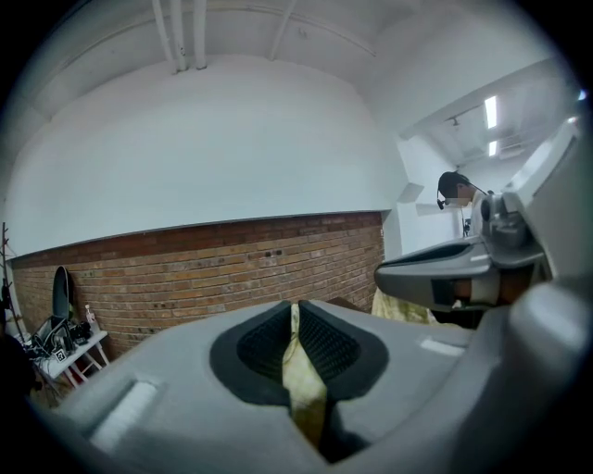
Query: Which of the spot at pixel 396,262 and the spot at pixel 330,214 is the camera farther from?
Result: The spot at pixel 330,214.
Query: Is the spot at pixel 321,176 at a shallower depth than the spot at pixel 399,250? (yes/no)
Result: Yes.
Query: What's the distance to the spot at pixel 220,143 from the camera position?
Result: 66.2 cm.
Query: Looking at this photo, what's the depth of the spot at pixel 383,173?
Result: 113.6 cm.
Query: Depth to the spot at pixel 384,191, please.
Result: 113.1 cm.
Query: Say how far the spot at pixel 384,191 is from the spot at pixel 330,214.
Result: 61.0 cm.
